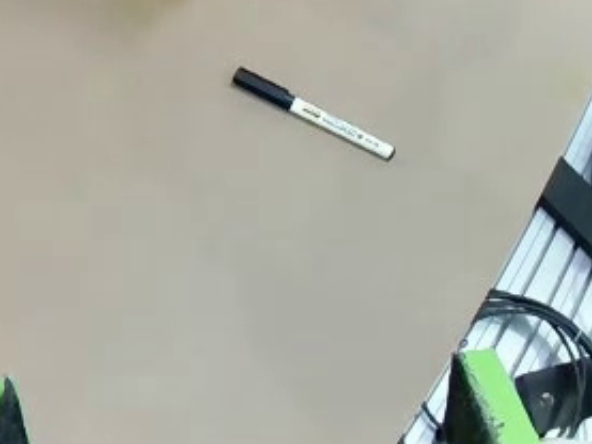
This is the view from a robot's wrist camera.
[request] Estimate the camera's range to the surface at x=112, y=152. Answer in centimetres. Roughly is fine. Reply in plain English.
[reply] Around 54 cm.
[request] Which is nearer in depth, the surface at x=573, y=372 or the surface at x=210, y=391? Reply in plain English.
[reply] Should be the surface at x=210, y=391.
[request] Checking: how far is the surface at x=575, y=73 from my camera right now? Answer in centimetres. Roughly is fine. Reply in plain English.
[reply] That's 69 cm.
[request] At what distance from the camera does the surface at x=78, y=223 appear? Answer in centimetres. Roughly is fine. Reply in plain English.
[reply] 51 cm from the camera.
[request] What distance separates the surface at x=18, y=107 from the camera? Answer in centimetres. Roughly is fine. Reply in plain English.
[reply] 53 cm from the camera.
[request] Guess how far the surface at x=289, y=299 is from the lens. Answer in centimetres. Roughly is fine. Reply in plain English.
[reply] The camera is 53 cm from the surface at x=289, y=299.
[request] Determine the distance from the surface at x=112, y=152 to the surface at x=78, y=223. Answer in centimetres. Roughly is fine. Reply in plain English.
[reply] ~6 cm
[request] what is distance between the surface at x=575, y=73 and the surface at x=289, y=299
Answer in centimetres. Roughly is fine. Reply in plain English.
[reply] My estimate is 37 cm.
